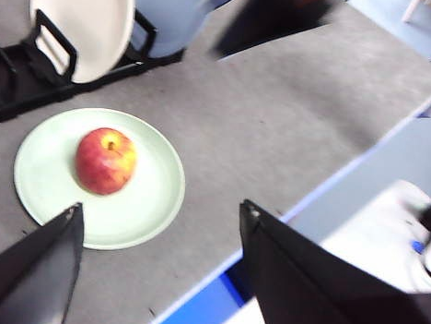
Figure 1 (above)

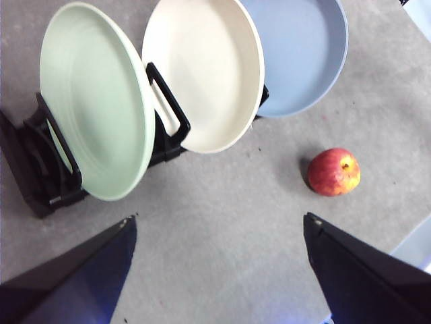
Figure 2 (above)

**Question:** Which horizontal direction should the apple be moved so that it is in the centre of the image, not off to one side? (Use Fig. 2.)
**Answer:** left

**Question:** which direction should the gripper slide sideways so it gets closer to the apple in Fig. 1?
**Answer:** left

